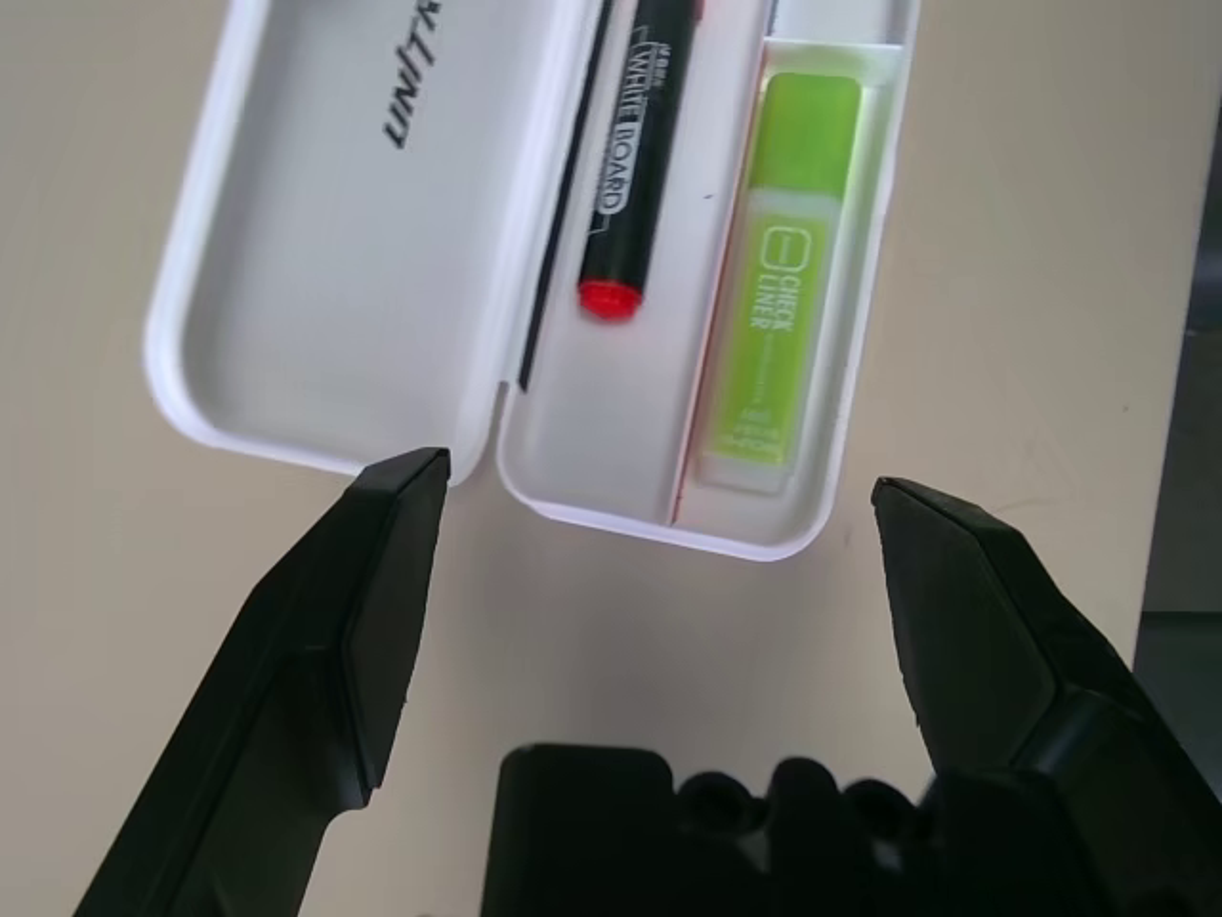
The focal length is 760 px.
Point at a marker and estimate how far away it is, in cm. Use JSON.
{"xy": [634, 161], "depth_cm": 20.2}
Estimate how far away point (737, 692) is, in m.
0.188
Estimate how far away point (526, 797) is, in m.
0.061
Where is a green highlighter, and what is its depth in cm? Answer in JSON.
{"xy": [783, 247], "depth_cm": 19.4}
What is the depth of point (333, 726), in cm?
8.2
